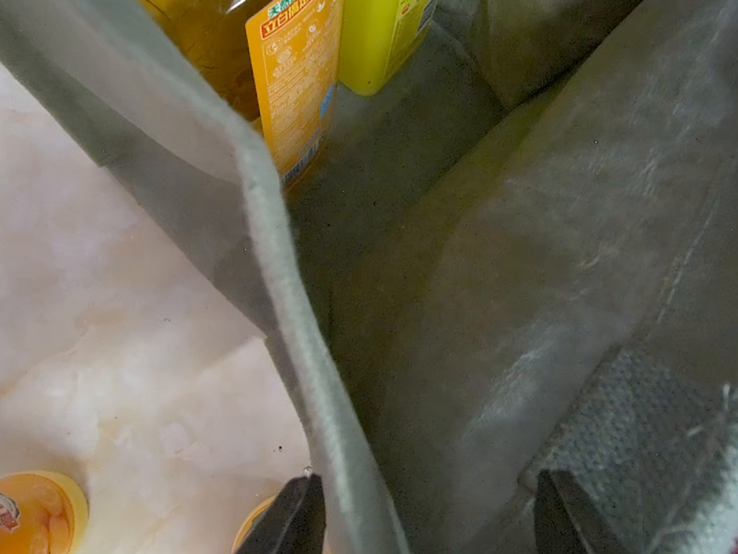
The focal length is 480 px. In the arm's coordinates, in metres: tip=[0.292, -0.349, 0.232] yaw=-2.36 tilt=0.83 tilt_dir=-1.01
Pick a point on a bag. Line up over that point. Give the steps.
Bag: at (656, 116)
Spot straight below the gripper: (343, 440)
Offset right in the picture ≈ 0.071 m
Offset up in the picture ≈ 0.094 m
Picture right, in the arm's axes = (cos(yaw), sin(yaw)) = (cos(-2.36), sin(-2.36)) = (-0.710, -0.704)
Picture up, in the arm's axes = (-sin(yaw), cos(yaw)) = (0.704, -0.710)
Move = offset right × picture right + offset up × picture up = 0.071 × (-0.710, -0.704) + 0.094 × (0.704, -0.710) = (0.016, -0.117) m
New position = tip + move = (0.292, -0.349) + (0.016, -0.117) = (0.308, -0.466) m
Length of the move = √(0.016² + (-0.117)²) = 0.118 m
Lined up to begin with (within 0.02 m)? 0.118 ≥ 0.02, so no
